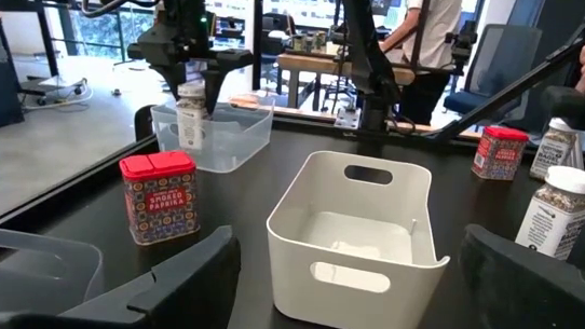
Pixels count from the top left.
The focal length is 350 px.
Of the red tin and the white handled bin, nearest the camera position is the red tin.
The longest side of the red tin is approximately 10.1 centimetres.
